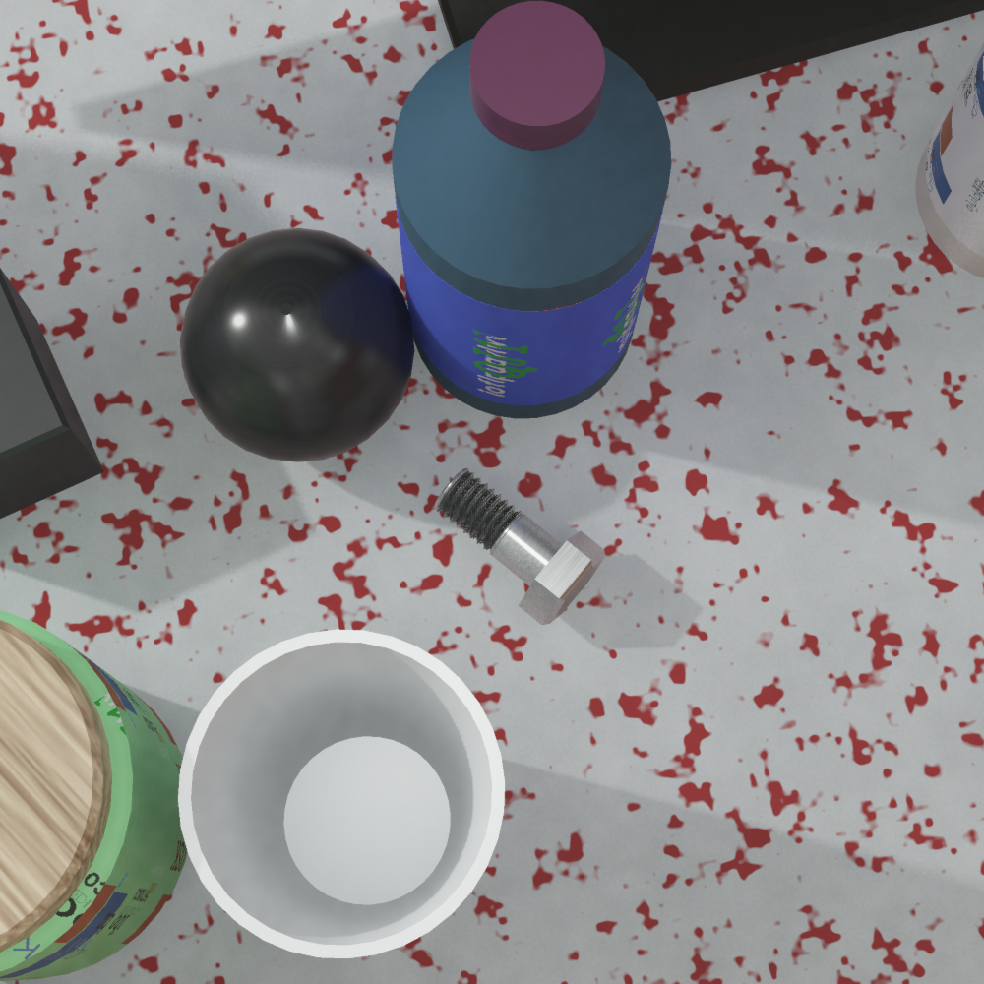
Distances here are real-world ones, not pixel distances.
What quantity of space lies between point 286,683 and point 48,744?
0.067 metres

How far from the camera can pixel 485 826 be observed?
0.465 meters

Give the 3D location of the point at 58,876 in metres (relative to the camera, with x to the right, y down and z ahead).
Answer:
(-0.097, 0.086, 0.441)

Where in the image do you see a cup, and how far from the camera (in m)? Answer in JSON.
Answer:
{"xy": [341, 793], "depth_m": 0.565}

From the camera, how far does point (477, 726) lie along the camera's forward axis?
46.6 cm

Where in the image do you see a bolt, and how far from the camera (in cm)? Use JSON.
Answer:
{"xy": [522, 546], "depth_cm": 56.5}

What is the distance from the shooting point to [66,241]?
0.607 metres

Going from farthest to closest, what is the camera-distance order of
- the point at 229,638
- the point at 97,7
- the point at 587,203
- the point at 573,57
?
1. the point at 97,7
2. the point at 229,638
3. the point at 587,203
4. the point at 573,57

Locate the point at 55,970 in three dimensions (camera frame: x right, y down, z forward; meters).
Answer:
(-0.115, 0.126, 0.520)

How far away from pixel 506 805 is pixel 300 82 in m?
0.234

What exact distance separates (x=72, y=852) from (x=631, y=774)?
186 mm

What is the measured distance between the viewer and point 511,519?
569mm

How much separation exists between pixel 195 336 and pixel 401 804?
0.145 metres

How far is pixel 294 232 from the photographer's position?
1.811 feet

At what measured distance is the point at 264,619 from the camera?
58.1cm

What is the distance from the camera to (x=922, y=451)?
1.946 feet

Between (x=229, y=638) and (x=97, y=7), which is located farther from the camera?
(x=97, y=7)

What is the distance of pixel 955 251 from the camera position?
23.62 inches

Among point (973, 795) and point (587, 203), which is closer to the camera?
point (587, 203)
